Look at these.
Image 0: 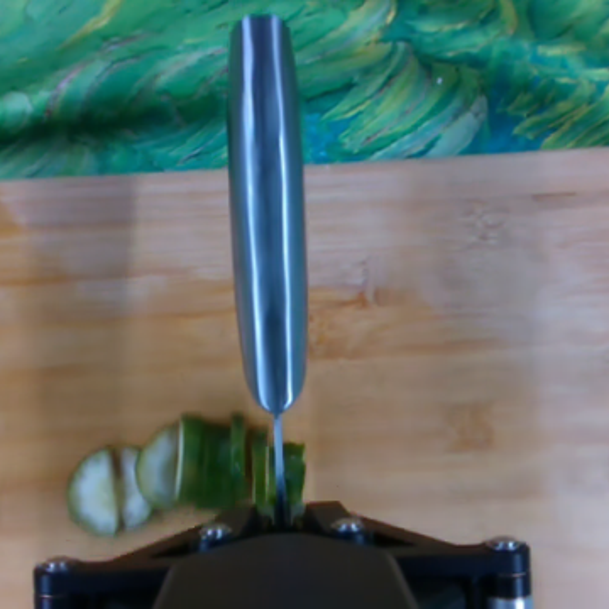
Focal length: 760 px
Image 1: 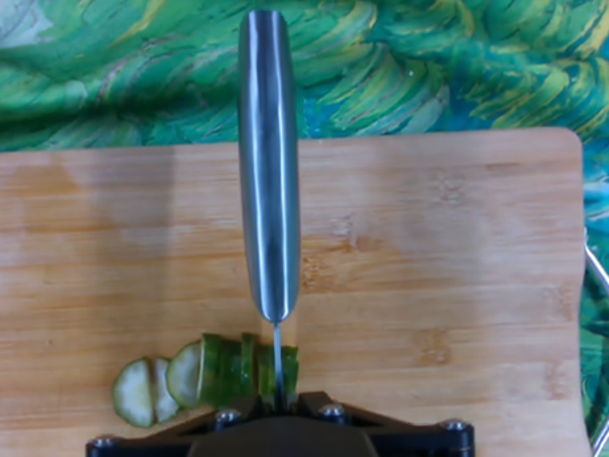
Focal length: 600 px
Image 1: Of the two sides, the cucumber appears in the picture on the left.
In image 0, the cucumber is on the left.
